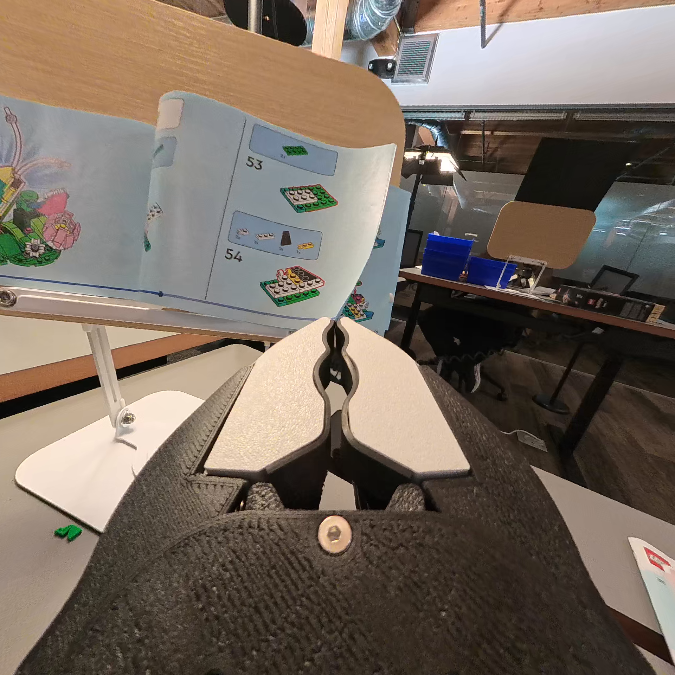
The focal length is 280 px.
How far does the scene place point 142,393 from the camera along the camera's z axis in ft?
1.238

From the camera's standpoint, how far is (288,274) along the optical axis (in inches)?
8.32

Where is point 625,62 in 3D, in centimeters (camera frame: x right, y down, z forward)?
(242.6, -231.1, 238.2)

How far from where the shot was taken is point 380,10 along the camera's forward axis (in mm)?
2207

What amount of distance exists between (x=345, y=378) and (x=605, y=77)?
4008 millimetres

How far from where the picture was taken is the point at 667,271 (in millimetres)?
2624

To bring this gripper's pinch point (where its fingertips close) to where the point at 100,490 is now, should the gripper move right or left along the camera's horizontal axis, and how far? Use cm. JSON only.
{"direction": "left", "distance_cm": 20.2}

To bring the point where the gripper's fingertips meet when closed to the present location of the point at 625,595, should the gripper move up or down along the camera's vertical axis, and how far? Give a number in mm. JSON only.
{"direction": "down", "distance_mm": 228}

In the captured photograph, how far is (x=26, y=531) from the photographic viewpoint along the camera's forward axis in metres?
0.209

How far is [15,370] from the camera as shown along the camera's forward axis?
0.302 m

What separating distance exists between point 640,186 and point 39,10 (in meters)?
3.968

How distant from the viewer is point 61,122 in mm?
195

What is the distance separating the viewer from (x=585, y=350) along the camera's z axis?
3225mm

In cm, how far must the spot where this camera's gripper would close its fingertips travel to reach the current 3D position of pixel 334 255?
8.9

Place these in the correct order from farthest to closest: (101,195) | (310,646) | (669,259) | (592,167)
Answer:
(669,259), (592,167), (101,195), (310,646)

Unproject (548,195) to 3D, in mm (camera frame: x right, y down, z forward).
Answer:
(829, -558, 1114)

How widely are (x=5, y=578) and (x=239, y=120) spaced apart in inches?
12.86

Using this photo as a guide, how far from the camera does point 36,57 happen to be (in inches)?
7.54

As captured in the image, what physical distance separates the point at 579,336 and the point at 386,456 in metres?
1.531

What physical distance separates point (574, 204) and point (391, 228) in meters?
1.288

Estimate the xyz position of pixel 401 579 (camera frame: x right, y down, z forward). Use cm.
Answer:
(1.0, 3.8, 4.5)

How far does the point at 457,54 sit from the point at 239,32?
3.943m

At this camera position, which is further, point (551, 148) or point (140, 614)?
point (551, 148)

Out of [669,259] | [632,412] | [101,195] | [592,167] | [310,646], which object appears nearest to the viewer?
[310,646]

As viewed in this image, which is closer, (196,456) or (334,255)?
(196,456)

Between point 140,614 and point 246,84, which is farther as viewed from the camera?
point 246,84

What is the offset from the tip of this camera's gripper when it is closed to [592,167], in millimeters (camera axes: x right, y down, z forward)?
(902, -595, 858)
